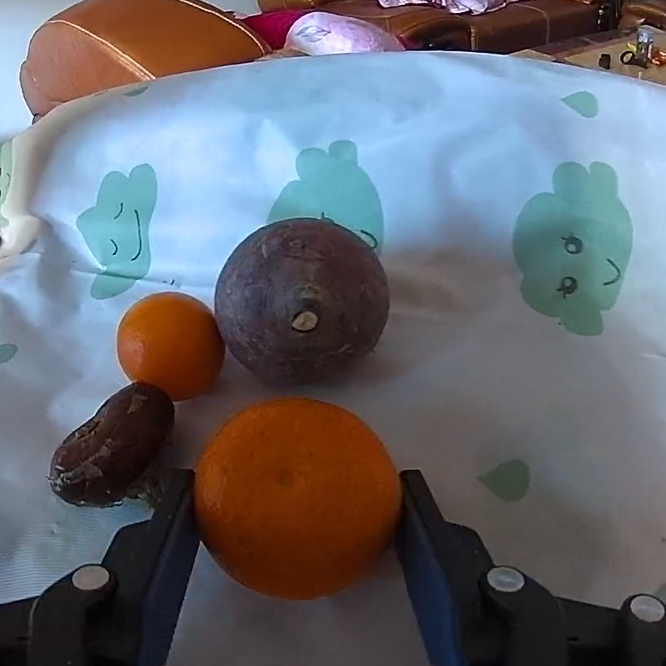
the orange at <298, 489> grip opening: 4.2 centimetres
